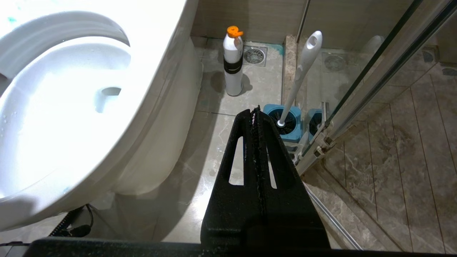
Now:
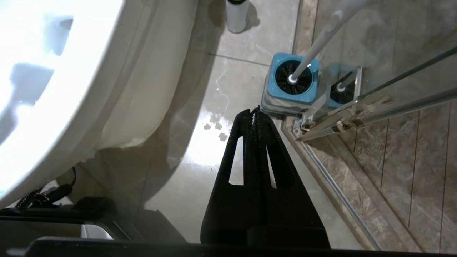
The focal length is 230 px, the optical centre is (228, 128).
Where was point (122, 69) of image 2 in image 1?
[153, 111]
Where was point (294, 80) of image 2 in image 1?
[282, 123]
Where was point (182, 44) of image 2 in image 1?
[191, 106]
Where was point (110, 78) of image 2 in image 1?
[146, 115]
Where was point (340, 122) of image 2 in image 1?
[318, 147]
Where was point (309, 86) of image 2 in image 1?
[294, 128]
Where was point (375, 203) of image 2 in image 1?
[375, 234]
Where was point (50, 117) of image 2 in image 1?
[105, 138]
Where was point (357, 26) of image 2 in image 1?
[318, 77]
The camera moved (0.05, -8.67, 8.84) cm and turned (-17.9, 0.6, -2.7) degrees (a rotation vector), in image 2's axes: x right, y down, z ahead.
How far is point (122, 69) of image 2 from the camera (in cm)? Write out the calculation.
Match in image 1: (153, 111)
Lens distortion: small
With the camera's turn undone = (153, 111) rotated by (17.9, -0.6, 2.7) degrees = (147, 30)
Parallax in y = 30 − 69 = -39 px
Pixels from centre = 30 − 128 = -98 px
Depth = (focal length × move down − pixels from centre × move ahead) ÷ parallax = (230 × (-8.67) − (-98) × 8.84) ÷ (-39) = (-1994.1 − (-866.32)) ÷ (-39) = -1127.78 ÷ (-39) = 28.9 cm
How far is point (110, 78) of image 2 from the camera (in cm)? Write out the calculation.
Match in image 1: (146, 115)
Lens distortion: small
With the camera's turn undone = (146, 115) rotated by (17.9, -0.6, 2.7) degrees = (140, 35)
Parallax in y = 35 − 78 = -43 px
Pixels from centre = 35 − 128 = -93 px
Depth = (focal length × move down − pixels from centre × move ahead) ÷ parallax = (230 × (-8.67) − (-93) × 8.84) ÷ (-43) = (-1994.1 − (-822.12)) ÷ (-43) = -1171.98 ÷ (-43) = 27.3 cm
